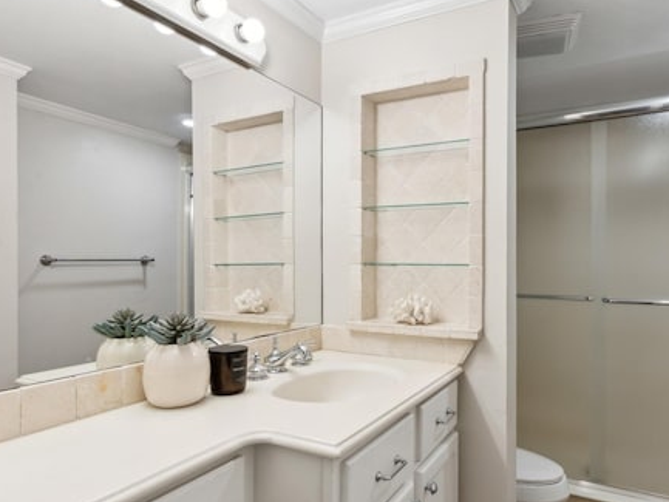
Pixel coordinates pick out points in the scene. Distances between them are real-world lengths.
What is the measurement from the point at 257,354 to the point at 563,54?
1.94m

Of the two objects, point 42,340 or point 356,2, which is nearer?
point 42,340

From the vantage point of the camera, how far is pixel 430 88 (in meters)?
1.70

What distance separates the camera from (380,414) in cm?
105

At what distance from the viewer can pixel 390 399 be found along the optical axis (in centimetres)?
117

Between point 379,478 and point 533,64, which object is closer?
point 379,478

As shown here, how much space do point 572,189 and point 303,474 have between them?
91.6 inches

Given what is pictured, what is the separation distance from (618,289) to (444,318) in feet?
4.53

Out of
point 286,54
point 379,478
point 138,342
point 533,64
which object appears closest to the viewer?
point 379,478

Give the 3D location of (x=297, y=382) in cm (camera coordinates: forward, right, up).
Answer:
(147, -11, -43)

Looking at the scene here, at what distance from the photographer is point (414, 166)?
1776mm

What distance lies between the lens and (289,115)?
5.93 feet

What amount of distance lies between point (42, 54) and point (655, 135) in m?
2.70

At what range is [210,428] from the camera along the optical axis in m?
1.00

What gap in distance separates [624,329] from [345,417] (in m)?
2.09

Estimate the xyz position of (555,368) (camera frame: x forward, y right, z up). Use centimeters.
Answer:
(252, 133, -70)

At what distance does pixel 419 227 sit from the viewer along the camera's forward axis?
1.75 m

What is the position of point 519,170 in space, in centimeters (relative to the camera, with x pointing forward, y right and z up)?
(270, 116, 50)

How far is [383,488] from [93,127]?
1.18 metres

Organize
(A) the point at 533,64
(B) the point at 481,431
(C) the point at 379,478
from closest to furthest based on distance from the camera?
(C) the point at 379,478 → (B) the point at 481,431 → (A) the point at 533,64

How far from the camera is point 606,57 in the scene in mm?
2071

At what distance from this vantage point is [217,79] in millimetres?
1538

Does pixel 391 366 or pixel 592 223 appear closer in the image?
pixel 391 366
